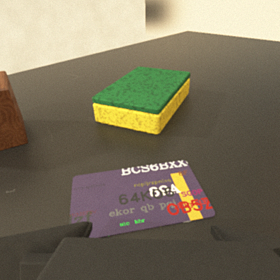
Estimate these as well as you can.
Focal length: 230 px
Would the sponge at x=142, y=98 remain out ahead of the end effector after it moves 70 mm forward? Yes
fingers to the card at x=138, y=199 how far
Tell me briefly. The gap between the jaw tips and the card at x=138, y=199 is about 2.9 cm.
